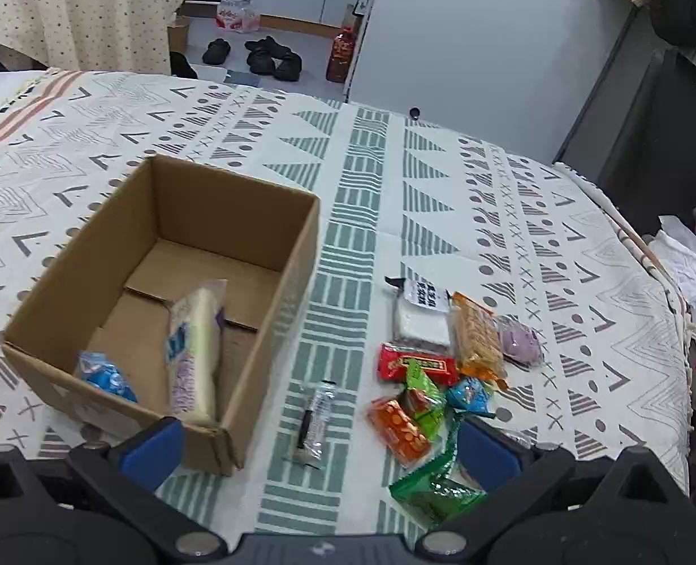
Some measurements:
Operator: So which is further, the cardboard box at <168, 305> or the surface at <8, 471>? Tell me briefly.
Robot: My answer is the cardboard box at <168, 305>.
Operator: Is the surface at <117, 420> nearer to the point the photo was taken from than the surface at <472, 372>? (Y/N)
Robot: Y
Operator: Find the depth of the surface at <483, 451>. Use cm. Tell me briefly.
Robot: Depth: 10.9 centimeters.
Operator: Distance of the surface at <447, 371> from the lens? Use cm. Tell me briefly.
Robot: The depth is 32.9 centimeters.
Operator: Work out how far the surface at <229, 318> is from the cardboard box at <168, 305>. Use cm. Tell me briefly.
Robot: ~5.5 centimeters
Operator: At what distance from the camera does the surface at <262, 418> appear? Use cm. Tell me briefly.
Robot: Looks like 28.6 centimeters.
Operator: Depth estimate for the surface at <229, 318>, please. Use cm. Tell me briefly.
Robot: Roughly 31.9 centimeters.
